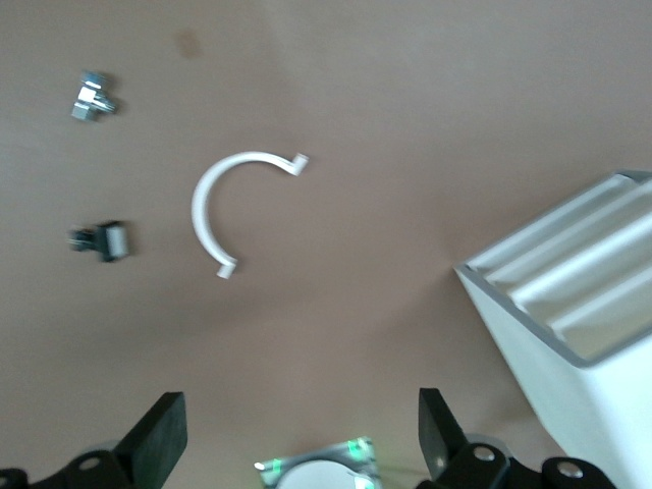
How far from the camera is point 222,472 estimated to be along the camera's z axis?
2.160 ft

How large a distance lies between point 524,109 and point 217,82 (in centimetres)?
41.0

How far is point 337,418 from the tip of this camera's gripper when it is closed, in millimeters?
532

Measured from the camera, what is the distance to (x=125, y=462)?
112 millimetres

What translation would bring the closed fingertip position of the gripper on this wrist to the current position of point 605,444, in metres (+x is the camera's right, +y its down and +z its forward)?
(0.273, 0.124, 0.208)

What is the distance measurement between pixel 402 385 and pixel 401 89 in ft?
1.483

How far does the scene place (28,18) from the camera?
1.489 ft

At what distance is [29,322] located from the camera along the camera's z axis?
55.4 cm

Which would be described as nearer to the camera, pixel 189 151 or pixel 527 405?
pixel 189 151

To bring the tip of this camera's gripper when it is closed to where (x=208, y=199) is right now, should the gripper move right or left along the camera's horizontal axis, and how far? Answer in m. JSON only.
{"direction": "left", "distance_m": 0.152}

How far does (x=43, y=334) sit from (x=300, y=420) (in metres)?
0.404

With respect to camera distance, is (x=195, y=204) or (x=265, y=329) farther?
(x=265, y=329)

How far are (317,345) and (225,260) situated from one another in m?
0.195

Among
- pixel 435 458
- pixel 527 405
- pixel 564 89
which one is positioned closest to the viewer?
pixel 435 458

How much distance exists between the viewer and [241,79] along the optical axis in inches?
19.42

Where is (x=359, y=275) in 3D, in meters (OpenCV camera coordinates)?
(0.044, 0.039, 0.583)

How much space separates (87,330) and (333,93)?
1.579 feet

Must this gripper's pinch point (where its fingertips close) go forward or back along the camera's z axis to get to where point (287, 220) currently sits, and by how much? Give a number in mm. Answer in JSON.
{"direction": "forward", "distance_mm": 385}

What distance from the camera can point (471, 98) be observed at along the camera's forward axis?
1.727 ft

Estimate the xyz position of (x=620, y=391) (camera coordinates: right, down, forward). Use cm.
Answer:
(24.1, 11.8, 32.3)

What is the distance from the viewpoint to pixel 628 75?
538 millimetres

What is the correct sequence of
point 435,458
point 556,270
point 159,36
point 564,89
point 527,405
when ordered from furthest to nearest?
point 527,405, point 564,89, point 159,36, point 556,270, point 435,458

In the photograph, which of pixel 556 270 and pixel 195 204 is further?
pixel 195 204

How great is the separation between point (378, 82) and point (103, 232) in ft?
1.323

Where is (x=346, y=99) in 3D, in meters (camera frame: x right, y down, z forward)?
(0.023, -0.195, 0.512)

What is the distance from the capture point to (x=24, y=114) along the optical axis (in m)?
0.481

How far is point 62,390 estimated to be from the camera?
0.588 m
